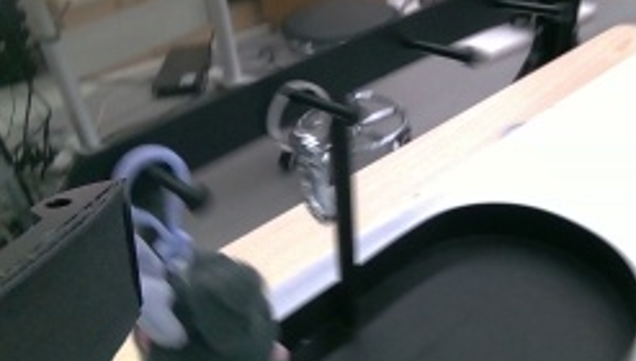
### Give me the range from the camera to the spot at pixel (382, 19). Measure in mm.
1369

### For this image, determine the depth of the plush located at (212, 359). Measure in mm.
213

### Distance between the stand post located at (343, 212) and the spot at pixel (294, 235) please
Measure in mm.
168

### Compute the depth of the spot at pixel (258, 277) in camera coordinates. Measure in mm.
191

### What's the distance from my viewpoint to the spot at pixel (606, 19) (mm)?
2423

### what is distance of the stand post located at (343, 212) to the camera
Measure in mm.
301

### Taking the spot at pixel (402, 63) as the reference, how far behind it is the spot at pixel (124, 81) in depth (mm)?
2120

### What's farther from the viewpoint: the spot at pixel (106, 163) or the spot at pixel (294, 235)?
spot at pixel (294, 235)

